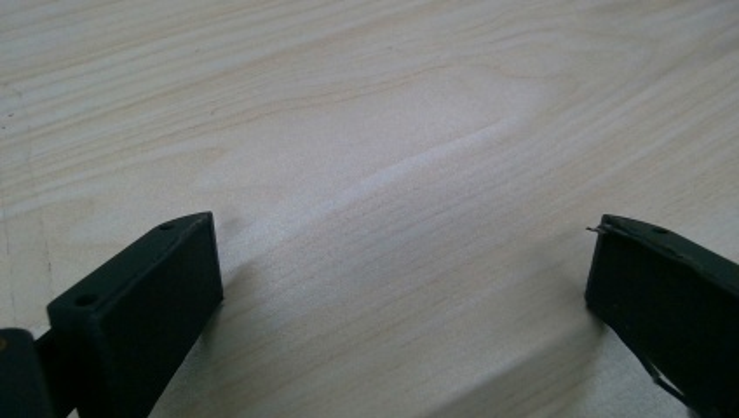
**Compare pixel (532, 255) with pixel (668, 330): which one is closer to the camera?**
Pixel (668, 330)

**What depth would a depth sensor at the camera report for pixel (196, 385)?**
Roughly 93 millimeters

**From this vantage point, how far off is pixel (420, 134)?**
Roughly 123 millimeters

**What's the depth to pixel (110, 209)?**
Roughly 113 millimeters

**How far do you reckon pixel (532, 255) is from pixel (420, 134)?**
Roughly 50 millimeters

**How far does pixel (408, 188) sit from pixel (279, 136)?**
Roughly 45 millimeters

